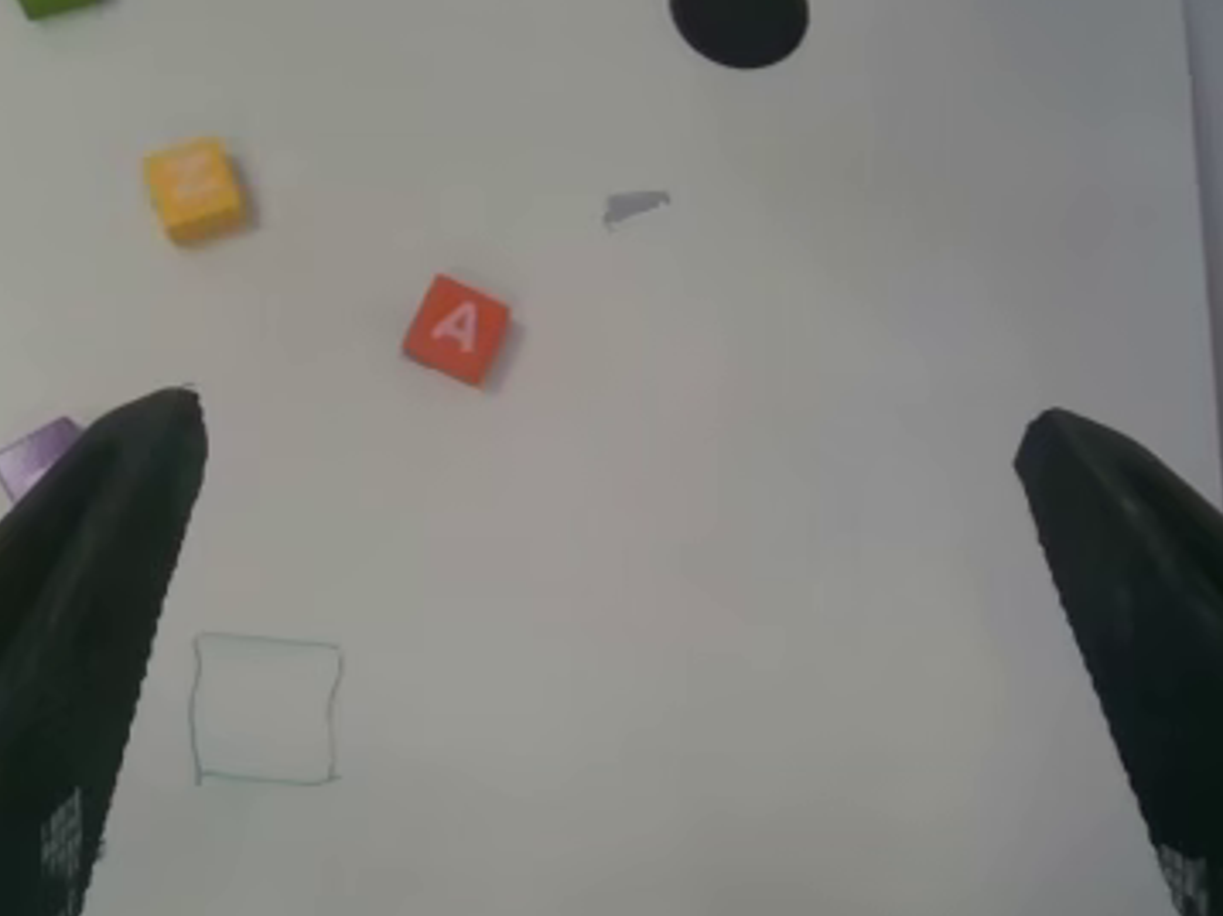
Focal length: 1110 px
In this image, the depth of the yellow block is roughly 40.2 cm.
